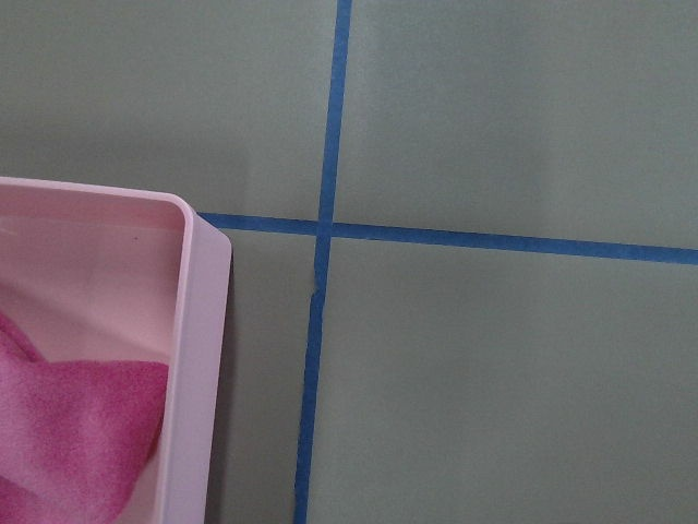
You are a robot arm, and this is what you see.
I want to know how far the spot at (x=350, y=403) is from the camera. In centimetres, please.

Looks like 35 cm.

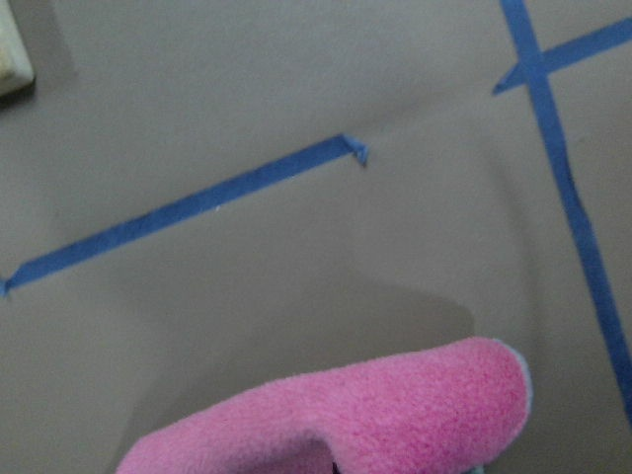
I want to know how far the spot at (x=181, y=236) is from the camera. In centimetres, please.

Looks like 22 cm.

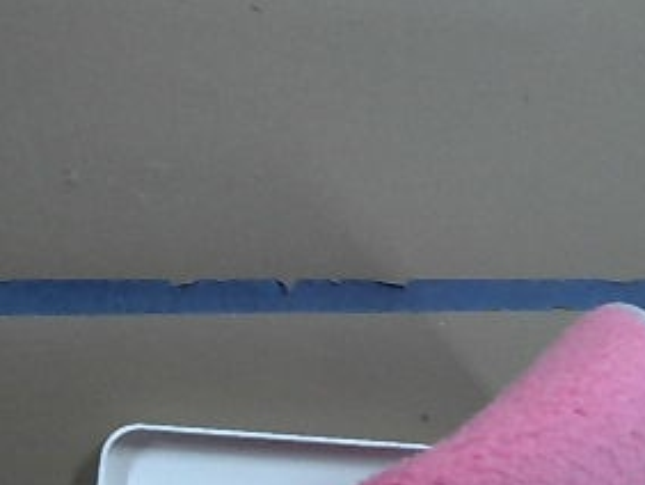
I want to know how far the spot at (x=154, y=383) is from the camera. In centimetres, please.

Looks like 30 cm.

